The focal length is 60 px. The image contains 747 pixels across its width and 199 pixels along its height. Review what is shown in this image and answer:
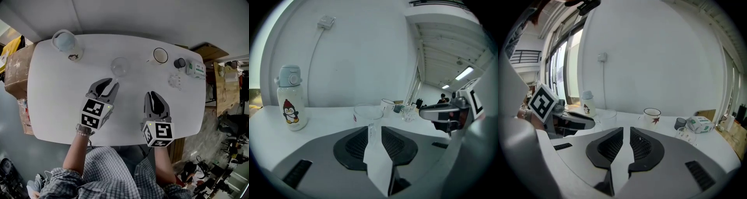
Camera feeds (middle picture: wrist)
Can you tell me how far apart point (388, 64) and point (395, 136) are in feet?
2.388

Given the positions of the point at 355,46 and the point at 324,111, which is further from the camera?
the point at 355,46

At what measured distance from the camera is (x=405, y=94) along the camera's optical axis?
4.687 ft

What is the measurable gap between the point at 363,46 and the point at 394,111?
57.3cm

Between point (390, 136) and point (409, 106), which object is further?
point (409, 106)

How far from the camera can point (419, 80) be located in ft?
11.658

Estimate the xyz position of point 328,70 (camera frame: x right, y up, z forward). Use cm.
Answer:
(-28.5, 17.6, 28.8)

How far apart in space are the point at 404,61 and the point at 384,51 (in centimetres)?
57.2

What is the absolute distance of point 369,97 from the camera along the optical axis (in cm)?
58.9

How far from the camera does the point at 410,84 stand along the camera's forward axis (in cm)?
151.6

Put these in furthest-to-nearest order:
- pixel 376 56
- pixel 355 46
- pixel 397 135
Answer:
1. pixel 376 56
2. pixel 355 46
3. pixel 397 135

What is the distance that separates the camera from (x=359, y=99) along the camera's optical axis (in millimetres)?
519

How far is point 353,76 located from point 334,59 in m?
0.181

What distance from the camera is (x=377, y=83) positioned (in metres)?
0.604

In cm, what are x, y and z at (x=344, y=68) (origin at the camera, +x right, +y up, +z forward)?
(-20.1, 20.8, 35.1)

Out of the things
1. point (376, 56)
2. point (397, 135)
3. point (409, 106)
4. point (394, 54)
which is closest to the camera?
point (397, 135)

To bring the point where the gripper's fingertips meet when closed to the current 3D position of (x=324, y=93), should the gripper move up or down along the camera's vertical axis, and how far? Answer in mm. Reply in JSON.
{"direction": "up", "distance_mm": 89}

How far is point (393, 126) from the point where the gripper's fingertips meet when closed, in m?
0.201

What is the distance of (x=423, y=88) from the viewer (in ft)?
13.186

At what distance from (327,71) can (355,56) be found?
22.5 centimetres

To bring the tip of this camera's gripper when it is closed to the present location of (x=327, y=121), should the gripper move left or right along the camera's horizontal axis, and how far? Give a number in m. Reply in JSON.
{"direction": "left", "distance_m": 0.191}

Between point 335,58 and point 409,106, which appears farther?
point 409,106

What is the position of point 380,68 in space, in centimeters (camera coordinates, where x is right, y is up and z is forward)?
(6.1, 30.8, 55.6)

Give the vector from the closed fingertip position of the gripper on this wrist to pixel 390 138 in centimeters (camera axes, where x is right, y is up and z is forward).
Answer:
(1.3, 0.0, -4.0)

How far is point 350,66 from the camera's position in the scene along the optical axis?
37.0 cm

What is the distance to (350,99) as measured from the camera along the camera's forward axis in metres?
0.461

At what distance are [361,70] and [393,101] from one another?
814 mm
